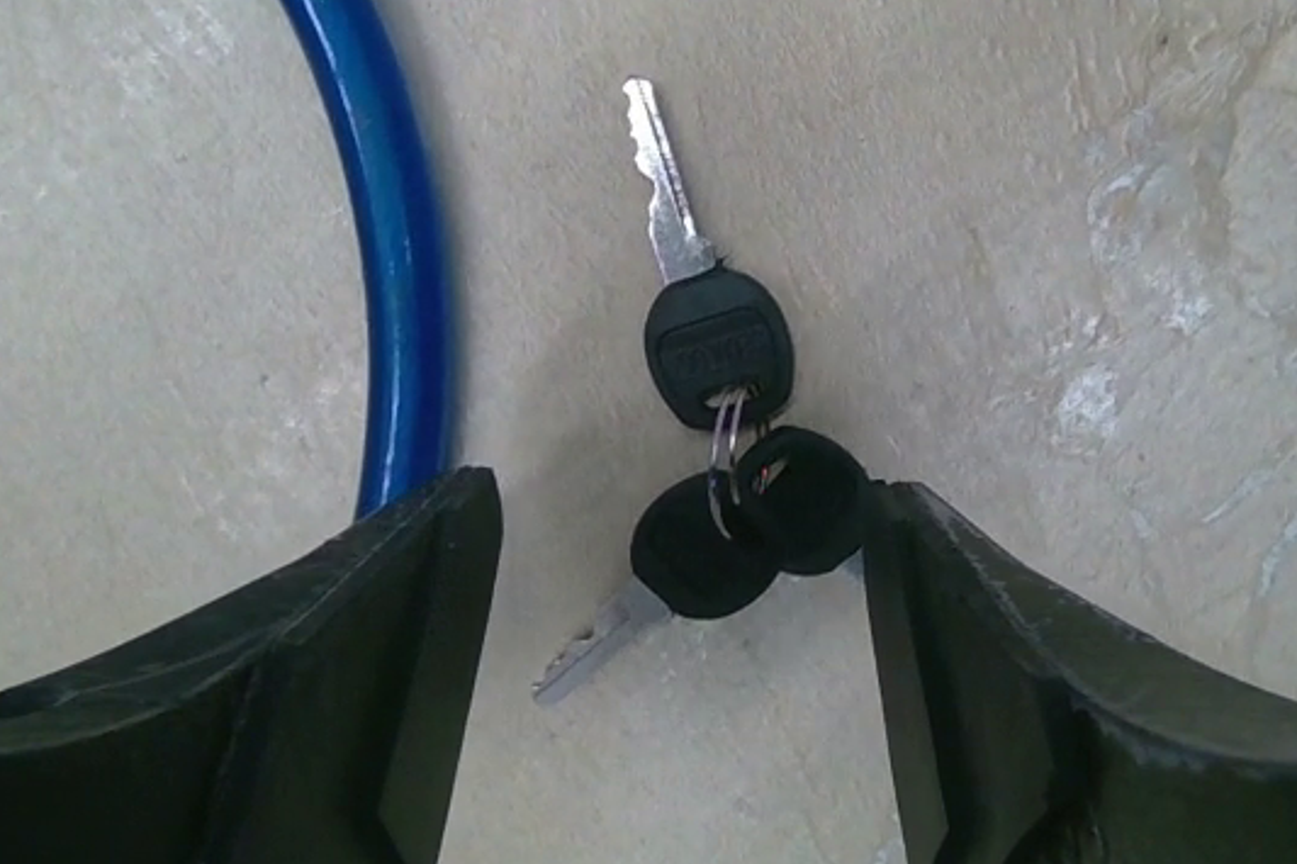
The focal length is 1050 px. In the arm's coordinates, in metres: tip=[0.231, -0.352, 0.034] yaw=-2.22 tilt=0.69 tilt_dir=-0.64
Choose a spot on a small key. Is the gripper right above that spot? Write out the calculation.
Small key: at (721, 344)
Going straight down, the gripper lands at: (683, 467)
Error right in the image ≈ 0.005 m
Error up in the image ≈ 0.019 m
Image right, in the arm's axes = (cos(yaw), sin(yaw)) = (cos(-2.22), sin(-2.22)) = (-0.605, -0.797)
Image up, in the arm's axes = (-sin(yaw), cos(yaw)) = (0.797, -0.605)
Move = error right * image right + error up * image up = 0.005 * (-0.605, -0.797) + 0.019 * (0.797, -0.605) = (0.012, -0.015) m
Target = tip + move = (0.231, -0.352) + (0.012, -0.015) = (0.243, -0.367) m
Length of the move = sqrt(0.012^2 + (-0.015)^2) = 0.019 m
Lined up (within 0.02 m)? 0.019 < 0.02, so yes
